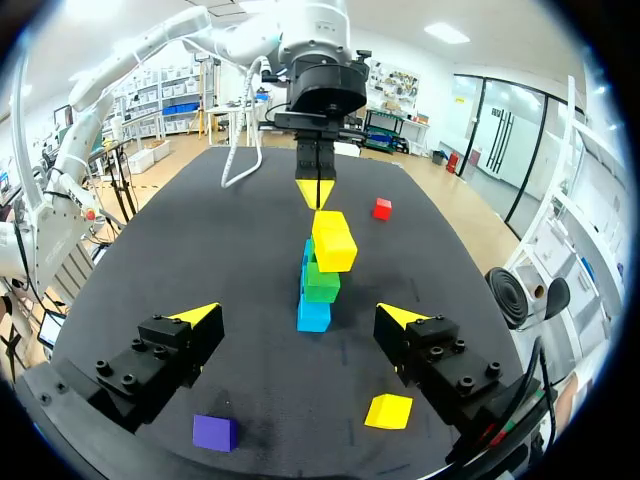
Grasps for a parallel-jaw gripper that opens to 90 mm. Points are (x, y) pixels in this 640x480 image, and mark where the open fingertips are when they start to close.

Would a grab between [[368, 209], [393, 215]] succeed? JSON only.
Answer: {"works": true}

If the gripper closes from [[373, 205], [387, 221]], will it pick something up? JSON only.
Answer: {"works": true}

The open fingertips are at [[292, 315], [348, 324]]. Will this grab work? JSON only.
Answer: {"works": false, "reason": "slips"}

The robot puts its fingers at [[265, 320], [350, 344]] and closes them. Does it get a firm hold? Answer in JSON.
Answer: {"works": false, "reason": "misses"}

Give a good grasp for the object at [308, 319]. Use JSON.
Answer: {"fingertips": [[297, 259], [359, 269]]}

